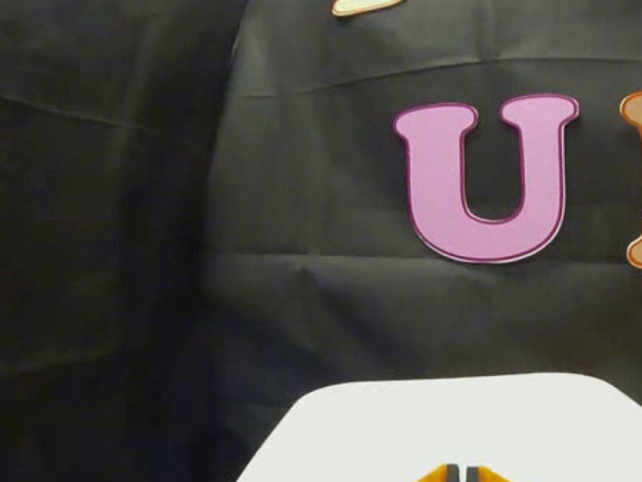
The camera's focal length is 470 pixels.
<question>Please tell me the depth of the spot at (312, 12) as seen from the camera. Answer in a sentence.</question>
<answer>The spot at (312, 12) has a depth from the camera of 860 mm.</answer>
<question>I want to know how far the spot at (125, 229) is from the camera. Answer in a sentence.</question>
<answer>The picture puts the spot at (125, 229) at a depth of 703 mm.</answer>
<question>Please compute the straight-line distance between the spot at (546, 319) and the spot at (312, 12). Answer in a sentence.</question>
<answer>Measured in 3D, the distance from the spot at (546, 319) to the spot at (312, 12) is 828 mm.</answer>
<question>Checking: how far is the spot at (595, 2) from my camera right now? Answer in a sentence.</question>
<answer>The picture puts the spot at (595, 2) at a depth of 550 mm.</answer>
